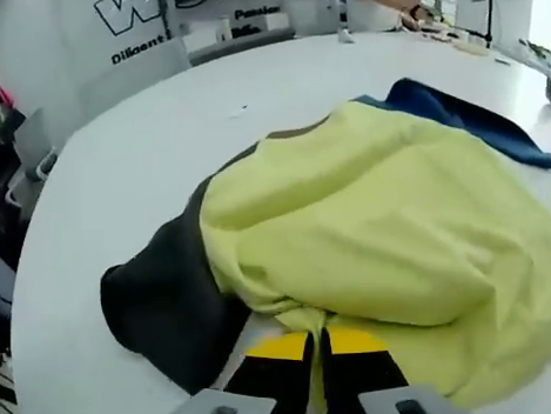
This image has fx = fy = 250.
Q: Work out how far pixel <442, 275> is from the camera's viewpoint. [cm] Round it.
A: 11 cm
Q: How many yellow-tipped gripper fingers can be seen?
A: There are two yellow-tipped gripper fingers.
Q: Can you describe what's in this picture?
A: A gripper with yellow and black fingers is at a rumpled yellow-green cloth on a white table, with black and dark blue fabric next to it.
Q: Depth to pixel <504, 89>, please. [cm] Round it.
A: 39 cm
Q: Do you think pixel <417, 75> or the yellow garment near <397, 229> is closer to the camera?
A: the yellow garment near <397, 229>
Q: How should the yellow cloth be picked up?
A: Pinch a fold of the fabric firmly and lift it slowly so that it doesn't slip or drag the other cloths along.
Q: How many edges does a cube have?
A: A cube has twelve edges.
